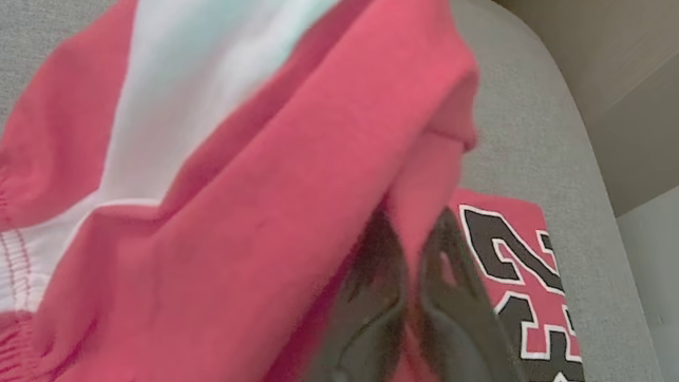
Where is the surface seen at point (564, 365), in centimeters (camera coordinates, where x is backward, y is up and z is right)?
(-23.6, -8.3, 10.6)

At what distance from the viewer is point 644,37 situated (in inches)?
14.24

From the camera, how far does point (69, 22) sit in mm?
271

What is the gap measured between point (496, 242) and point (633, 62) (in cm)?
22.1

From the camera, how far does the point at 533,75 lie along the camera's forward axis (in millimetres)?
382

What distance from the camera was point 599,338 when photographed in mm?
275

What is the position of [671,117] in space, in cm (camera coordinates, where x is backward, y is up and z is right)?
(-40.3, 6.1, 27.7)

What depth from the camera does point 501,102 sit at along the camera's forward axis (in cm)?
35.3

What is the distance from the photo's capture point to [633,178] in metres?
0.496

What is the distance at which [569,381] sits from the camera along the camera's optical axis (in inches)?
9.18

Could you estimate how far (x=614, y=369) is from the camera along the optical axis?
0.878ft

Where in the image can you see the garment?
(226,201)
